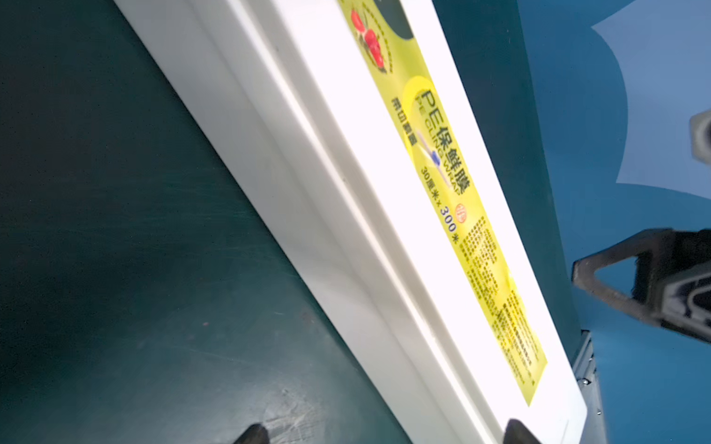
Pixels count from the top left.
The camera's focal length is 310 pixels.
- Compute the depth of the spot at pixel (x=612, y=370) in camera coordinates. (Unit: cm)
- 48.1 cm
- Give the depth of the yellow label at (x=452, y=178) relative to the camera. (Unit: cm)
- 13.3 cm
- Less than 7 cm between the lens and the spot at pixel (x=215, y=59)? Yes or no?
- no
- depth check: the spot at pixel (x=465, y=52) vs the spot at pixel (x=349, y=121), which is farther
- the spot at pixel (x=465, y=52)
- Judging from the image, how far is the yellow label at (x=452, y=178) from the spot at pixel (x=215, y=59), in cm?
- 9.8 cm
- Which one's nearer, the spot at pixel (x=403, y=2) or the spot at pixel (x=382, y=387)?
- the spot at pixel (x=403, y=2)
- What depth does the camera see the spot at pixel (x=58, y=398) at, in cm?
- 12.1 cm
